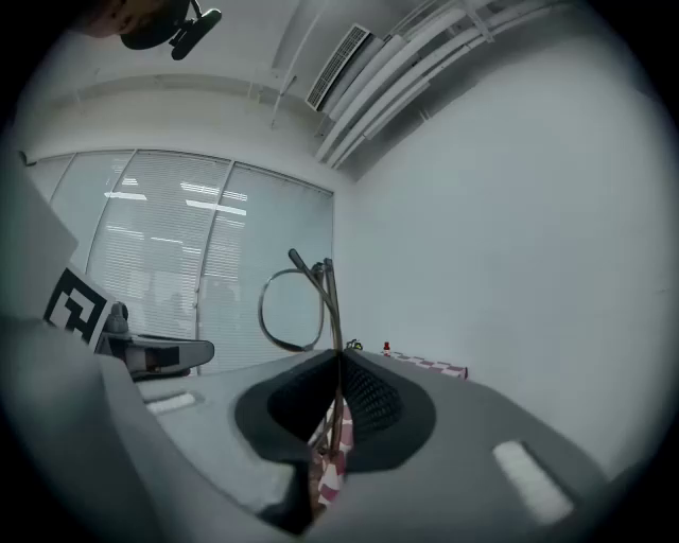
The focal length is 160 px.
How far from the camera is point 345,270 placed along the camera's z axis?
1570 millimetres

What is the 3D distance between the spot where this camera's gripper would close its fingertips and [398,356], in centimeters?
109.0

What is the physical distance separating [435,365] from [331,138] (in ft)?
6.883

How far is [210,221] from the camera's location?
3.309ft

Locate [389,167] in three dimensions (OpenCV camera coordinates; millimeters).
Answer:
(480, -1023, 1367)

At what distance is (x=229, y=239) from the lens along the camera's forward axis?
3.566 feet

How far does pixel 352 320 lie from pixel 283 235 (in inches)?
39.83

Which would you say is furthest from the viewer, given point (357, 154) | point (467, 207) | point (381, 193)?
point (357, 154)

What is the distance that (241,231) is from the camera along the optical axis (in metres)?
1.143

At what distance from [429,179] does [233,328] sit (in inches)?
71.23

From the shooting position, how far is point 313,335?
1.330 meters

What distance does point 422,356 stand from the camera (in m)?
0.909

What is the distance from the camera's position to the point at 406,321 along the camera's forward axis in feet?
3.485

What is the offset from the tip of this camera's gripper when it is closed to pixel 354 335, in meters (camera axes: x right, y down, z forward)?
(0.143, 0.568, 1.376)

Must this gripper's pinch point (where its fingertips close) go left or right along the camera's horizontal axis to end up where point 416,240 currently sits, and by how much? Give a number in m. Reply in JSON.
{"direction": "right", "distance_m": 0.551}

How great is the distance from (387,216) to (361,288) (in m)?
0.713

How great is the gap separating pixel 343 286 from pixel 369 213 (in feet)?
2.576

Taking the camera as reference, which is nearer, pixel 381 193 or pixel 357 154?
pixel 381 193

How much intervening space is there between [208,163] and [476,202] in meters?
2.075

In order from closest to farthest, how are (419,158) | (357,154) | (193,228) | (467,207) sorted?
1. (467,207)
2. (193,228)
3. (419,158)
4. (357,154)

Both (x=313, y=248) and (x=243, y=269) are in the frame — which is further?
(x=313, y=248)

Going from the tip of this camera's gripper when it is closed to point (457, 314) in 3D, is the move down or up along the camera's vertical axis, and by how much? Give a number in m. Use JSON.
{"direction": "down", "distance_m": 0.191}

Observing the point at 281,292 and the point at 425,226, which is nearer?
the point at 425,226

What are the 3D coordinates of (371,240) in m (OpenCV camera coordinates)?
(0.296, -0.298, 1.489)

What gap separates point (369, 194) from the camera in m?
1.593

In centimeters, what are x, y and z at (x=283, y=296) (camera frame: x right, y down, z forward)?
(-46.4, 20.3, 125.5)

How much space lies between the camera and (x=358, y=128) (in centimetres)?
123.1
